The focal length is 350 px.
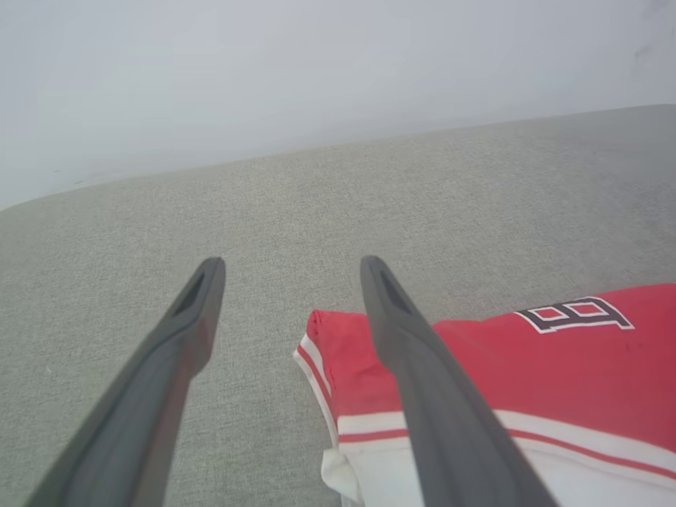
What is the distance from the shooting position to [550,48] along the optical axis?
24.55 inches

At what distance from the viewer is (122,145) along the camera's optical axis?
1.827ft

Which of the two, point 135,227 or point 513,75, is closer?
point 135,227

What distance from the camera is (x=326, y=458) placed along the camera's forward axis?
0.613ft

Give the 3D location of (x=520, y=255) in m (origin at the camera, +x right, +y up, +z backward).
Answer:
(0.147, -0.001, -0.291)

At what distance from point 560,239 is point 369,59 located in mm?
421

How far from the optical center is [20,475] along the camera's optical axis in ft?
0.585

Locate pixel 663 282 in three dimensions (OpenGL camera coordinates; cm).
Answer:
(24.7, -2.2, -27.3)

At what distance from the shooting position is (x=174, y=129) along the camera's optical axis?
1.835 ft

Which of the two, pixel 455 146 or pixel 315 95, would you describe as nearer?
pixel 455 146

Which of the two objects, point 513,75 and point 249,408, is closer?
point 249,408

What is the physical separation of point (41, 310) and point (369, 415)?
273 millimetres

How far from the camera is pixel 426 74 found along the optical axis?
1.965 ft

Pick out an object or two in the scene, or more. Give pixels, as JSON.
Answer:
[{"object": "garment", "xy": [596, 367]}]

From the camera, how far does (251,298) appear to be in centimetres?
26.3

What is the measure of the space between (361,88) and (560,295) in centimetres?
47.0

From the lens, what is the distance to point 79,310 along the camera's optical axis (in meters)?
0.257

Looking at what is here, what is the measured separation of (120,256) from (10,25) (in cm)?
41.8
